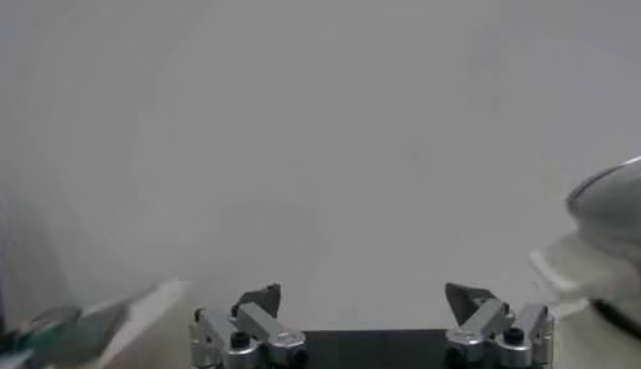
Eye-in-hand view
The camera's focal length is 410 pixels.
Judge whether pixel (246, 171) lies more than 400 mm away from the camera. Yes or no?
Yes
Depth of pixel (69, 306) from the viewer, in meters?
Roughly 0.702 m
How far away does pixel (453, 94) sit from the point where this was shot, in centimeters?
Roughly 58.9 cm
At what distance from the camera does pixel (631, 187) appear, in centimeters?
Roughly 34.8 cm
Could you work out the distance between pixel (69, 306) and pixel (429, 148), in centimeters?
Roughly 64.3 cm
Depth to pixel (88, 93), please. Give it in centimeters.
Roughly 69.4 cm
